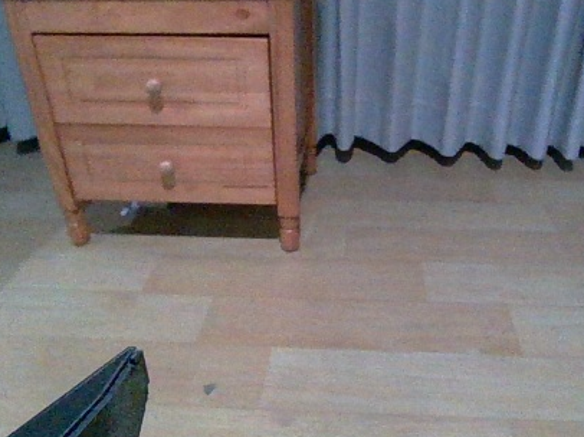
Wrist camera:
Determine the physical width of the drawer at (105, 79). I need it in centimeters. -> Side to side, the width of the drawer at (105, 79) is about 13.8 centimeters.
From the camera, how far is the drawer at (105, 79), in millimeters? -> The range from the camera to the drawer at (105, 79) is 911 millimeters.
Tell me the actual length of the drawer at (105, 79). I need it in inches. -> Tip to tip, the drawer at (105, 79) measures about 14.5 inches.
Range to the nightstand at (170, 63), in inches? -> Seen from the camera, the nightstand at (170, 63) lies at a depth of 35.1 inches.
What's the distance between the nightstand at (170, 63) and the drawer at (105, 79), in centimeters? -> As the crow flies, the nightstand at (170, 63) to the drawer at (105, 79) is 11.3 centimeters.
